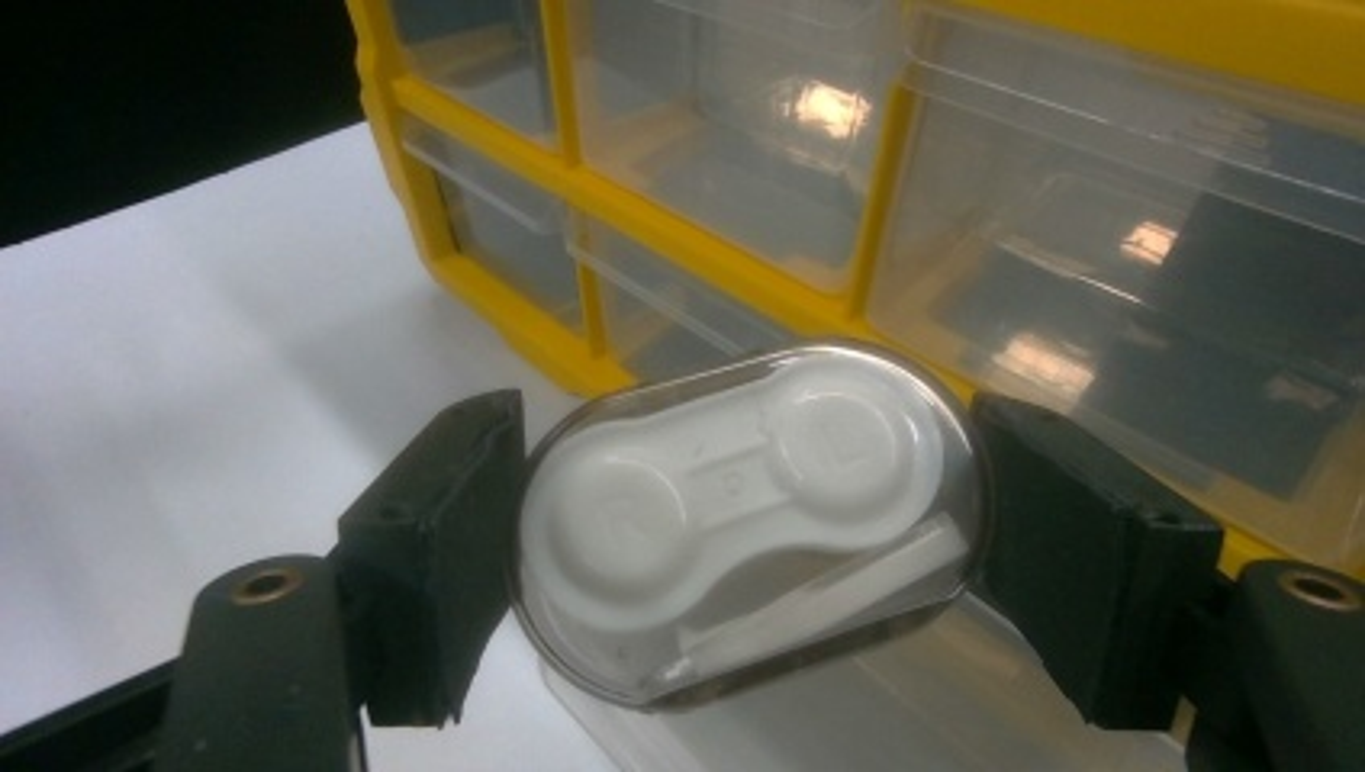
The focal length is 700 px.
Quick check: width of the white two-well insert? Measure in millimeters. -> 32 mm
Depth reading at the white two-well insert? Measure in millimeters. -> 73 mm
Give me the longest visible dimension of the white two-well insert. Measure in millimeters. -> 53 mm
